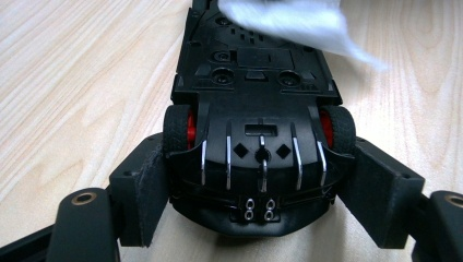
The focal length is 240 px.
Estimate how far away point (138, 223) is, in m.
0.062
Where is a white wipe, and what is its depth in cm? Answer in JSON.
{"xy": [306, 22], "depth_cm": 10.0}
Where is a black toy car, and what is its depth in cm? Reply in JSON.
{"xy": [259, 143], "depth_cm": 7.1}
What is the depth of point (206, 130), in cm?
7.3
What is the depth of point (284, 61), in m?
0.094
